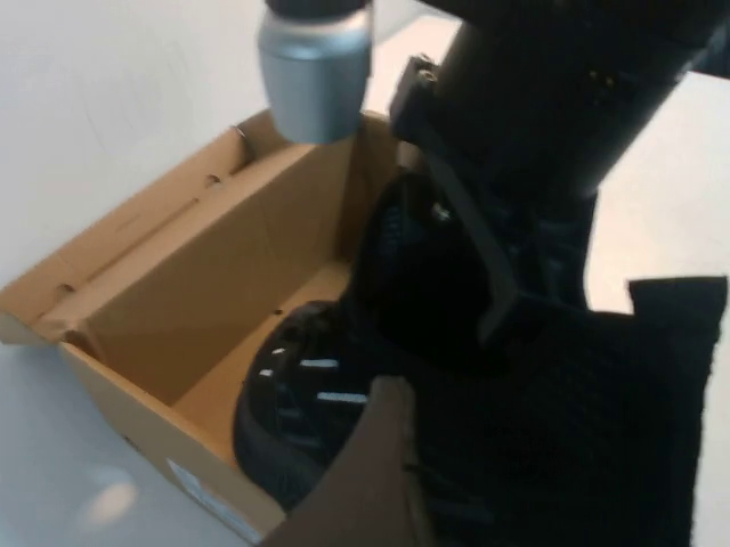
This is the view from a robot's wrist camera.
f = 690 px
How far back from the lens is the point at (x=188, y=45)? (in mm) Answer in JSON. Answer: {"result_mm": 692}
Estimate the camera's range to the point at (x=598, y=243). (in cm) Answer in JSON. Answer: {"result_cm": 61.5}
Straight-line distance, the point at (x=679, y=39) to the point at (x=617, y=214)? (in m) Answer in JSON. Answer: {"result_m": 0.496}
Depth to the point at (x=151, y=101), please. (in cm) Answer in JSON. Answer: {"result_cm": 68.6}
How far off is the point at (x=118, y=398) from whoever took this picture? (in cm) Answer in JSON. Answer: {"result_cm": 42.5}
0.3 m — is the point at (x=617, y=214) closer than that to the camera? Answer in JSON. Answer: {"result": false}
